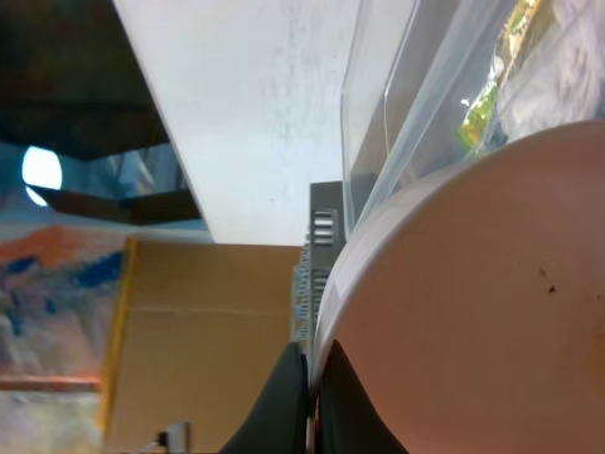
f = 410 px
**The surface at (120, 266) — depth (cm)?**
Depth: 127.2 cm.

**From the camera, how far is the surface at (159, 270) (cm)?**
Estimated at 126.9 cm.

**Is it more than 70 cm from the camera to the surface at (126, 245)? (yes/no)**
Yes

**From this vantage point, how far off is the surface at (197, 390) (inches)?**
Around 45.2 in.

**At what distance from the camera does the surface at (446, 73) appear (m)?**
Roughly 0.252 m.

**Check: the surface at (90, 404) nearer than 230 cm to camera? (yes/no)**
Yes

